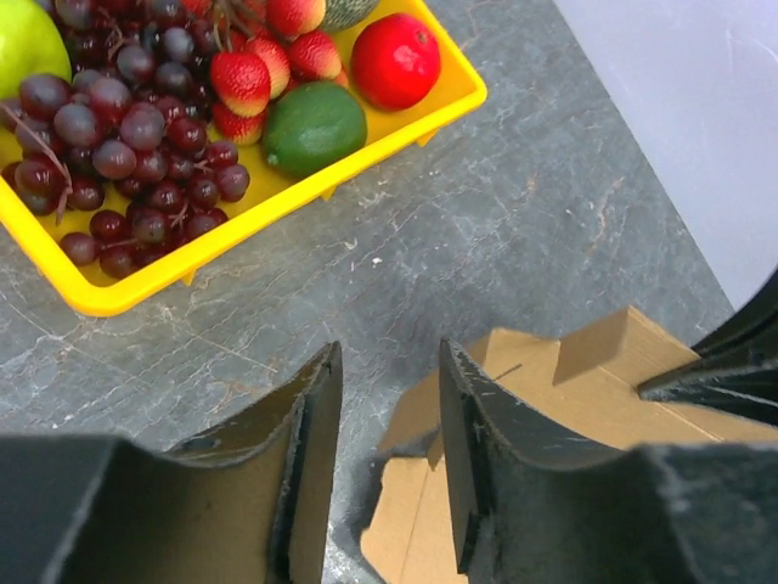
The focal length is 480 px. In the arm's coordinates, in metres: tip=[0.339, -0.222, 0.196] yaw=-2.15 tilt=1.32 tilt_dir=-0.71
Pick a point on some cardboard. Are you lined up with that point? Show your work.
Cardboard: pixel (596, 361)
Going straight down, the gripper lands at: (258, 433)
Error right in the picture ≈ 0.138 m
Error up in the picture ≈ 0.025 m
Picture right, in the arm's axes = (cos(yaw), sin(yaw)) = (cos(-2.15), sin(-2.15)) = (-0.547, -0.837)
Picture up, in the arm's axes = (-sin(yaw), cos(yaw)) = (0.837, -0.547)
Move = error right * picture right + error up * picture up = 0.138 * (-0.547, -0.837) + 0.025 * (0.837, -0.547) = (-0.055, -0.129) m
Goal = tip + move = (0.339, -0.222) + (-0.055, -0.129) = (0.284, -0.351) m
Length of the move = sqrt((-0.055)^2 + (-0.129)^2) = 0.140 m
Lined up (within 0.02 m)? 0.140 >= 0.02, so no
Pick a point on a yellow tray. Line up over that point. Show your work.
Yellow tray: pixel (95, 295)
Going straight down, the gripper lands at: (258, 433)
Error right in the picture ≈ -0.098 m
Error up in the picture ≈ 0.049 m
Picture right, in the arm's axes = (cos(yaw), sin(yaw)) = (cos(-2.15), sin(-2.15)) = (-0.547, -0.837)
Picture up, in the arm's axes = (-sin(yaw), cos(yaw)) = (0.837, -0.547)
Move = error right * picture right + error up * picture up = -0.098 * (-0.547, -0.837) + 0.049 * (0.837, -0.547) = (0.095, 0.055) m
Goal = tip + move = (0.339, -0.222) + (0.095, 0.055) = (0.434, -0.167) m
Length of the move = sqrt(0.095^2 + 0.055^2) = 0.110 m
Lined up before moving (within 0.02 m)? 0.110 >= 0.02, so no
